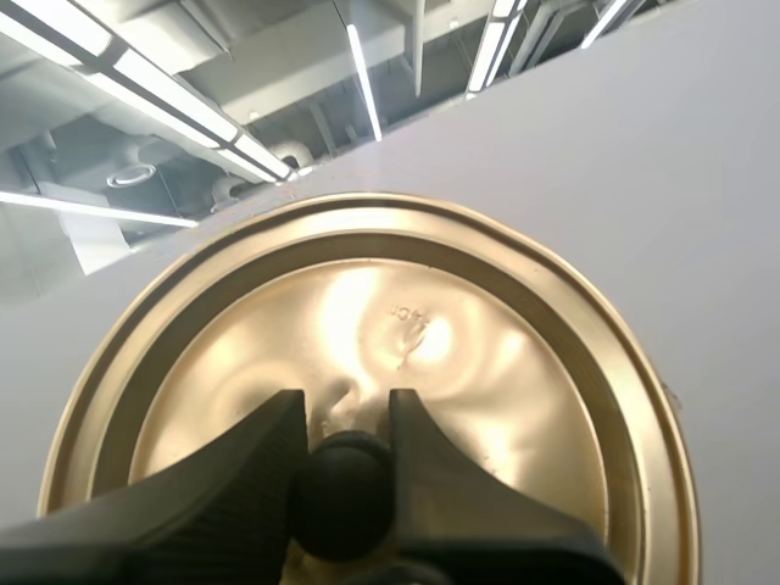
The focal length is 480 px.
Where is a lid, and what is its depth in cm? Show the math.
Location: (347, 299)
Endpoints: (105, 340), (669, 406)
Size in pixels = √((669 - 105)² + (406 - 340)²) = 568 px
Real size ≈ 15.6 cm
Depth = focal length × real size / size in pixels = 480 × 15.6 / 568 = 13.2 cm
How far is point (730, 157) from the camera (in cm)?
29.6
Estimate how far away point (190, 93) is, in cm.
166.7
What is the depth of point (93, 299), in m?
0.36
